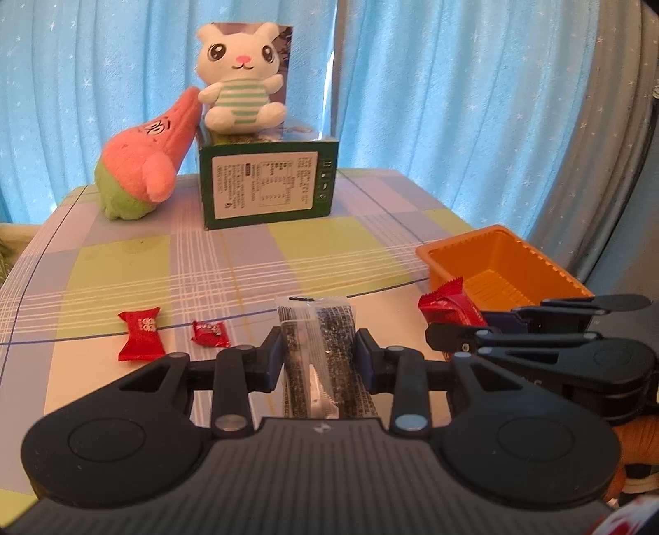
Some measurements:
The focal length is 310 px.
### Where along the depth axis is the green carton @ [268, 185], counting from the camera (inches)? Tell me briefly.
About 16.7 inches.

### What distance separates the surface at [363, 24] from the camera (inches)? Tell me briefly.
Maybe 21.1 inches.

### How far into the scene is the pink plush @ [144, 165], counting from the camera (inches)? Tell me briefly.
15.0 inches from the camera.

### What's nearer the camera in this picture, the surface at [511, 155] or the surface at [237, 159]? Answer in a sentence.
The surface at [237, 159] sits closer.

### Tell me how far into the scene the white rabbit plush @ [239, 82] sits, measured from the camera. Use inches. Tell me briefly.
14.0 inches, roughly.

### At what distance from the camera does the surface at [466, 33] appear (inches)? Tell me briefly.
About 22.4 inches from the camera.

